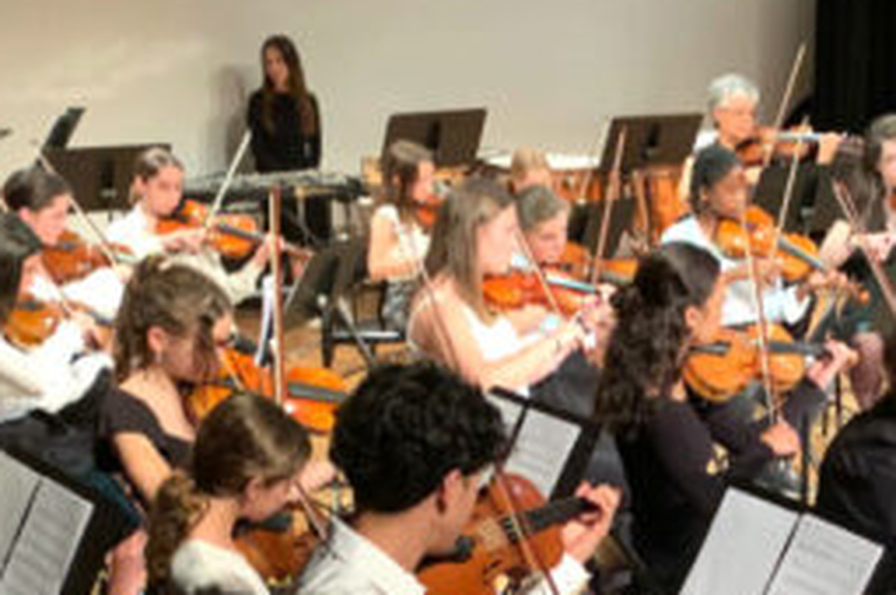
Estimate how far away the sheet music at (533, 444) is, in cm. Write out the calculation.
Opposite edges: (488, 400), (591, 440)
Real span ≈ 24.1 cm
Span in pixels = √((591 − 488)² + (440 − 400)²) = 110 px
Focal length ≈ 1880 px
Depth = focal length × real span ÷ span in pixels = 1880 × 24.1 ÷ 110 = 411.9 cm
